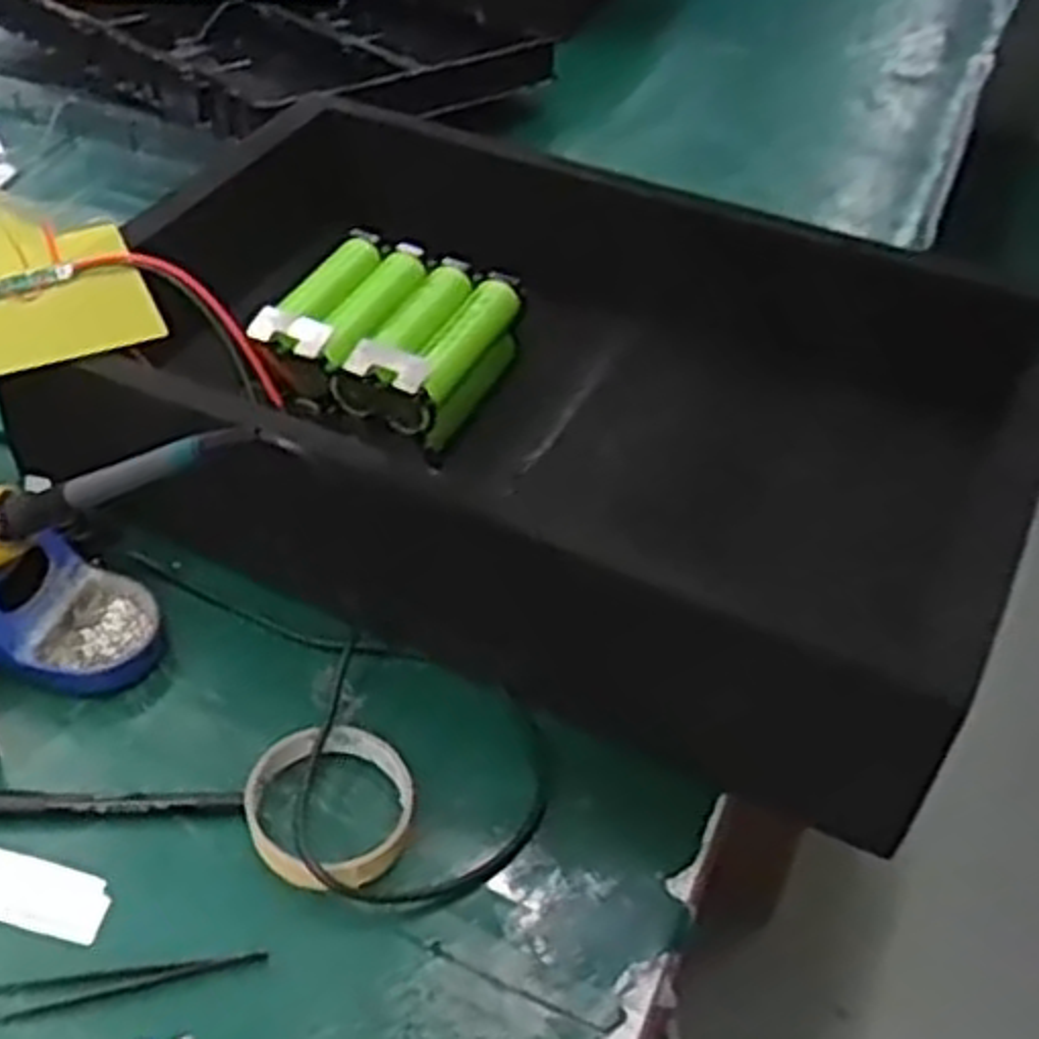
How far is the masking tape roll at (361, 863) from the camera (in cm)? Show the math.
Opposite edges: (242, 805), (415, 805)
Real size ≈ 8.6 cm
Apparent size = 415 − 242 = 173 px
Focal length ≈ 1270 px
Depth = focal length × real size / apparent size = 1270 × 8.6 / 173 = 63.1 cm
